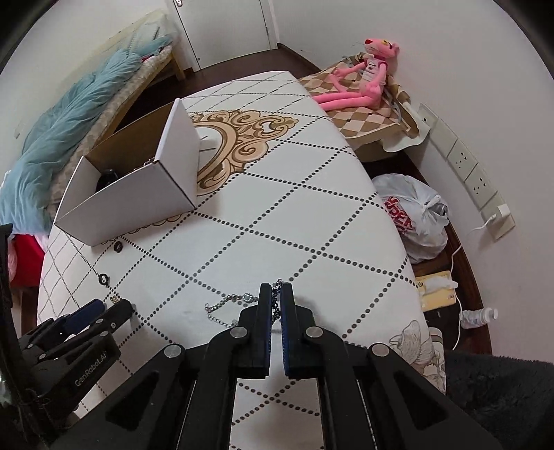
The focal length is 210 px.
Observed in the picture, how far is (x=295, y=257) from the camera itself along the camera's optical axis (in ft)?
0.524

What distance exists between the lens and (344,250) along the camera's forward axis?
156 millimetres

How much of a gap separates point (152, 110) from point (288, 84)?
1.688 meters

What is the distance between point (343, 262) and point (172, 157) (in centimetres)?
16.3

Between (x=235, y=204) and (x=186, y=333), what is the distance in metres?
0.119

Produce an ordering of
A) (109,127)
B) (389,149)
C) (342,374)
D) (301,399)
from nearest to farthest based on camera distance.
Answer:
(342,374), (301,399), (389,149), (109,127)

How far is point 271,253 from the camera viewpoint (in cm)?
16.5

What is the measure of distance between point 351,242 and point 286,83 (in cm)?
29.4

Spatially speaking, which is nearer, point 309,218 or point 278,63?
point 309,218

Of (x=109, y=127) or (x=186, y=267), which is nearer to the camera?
(x=186, y=267)

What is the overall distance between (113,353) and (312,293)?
0.470ft

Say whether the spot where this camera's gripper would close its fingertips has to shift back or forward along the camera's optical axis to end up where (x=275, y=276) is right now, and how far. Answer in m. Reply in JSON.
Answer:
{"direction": "forward", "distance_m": 0.027}

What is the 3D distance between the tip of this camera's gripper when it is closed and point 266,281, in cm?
2.8

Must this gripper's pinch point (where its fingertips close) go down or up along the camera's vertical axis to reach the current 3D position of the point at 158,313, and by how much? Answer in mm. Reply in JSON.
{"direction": "down", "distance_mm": 31}

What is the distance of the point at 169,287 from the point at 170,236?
0.166 feet

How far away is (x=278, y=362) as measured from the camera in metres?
0.128

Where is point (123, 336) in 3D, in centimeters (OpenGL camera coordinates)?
(-14.6, -9.7, -14.9)

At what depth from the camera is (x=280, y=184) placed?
0.193 meters

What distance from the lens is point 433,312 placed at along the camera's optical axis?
16.73 inches

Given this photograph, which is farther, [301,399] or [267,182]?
[267,182]

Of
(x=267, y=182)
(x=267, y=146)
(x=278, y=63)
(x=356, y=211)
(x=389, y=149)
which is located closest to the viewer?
(x=356, y=211)

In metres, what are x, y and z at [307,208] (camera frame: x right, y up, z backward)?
(0.027, 0.023, -0.177)

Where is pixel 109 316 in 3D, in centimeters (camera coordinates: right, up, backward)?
(-13.2, -6.5, -12.2)

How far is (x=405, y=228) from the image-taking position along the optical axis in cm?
43.5

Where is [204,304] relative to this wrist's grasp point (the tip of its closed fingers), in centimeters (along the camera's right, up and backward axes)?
(-5.6, -1.8, -2.5)

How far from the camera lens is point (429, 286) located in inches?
16.63

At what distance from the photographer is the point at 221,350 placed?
62 mm
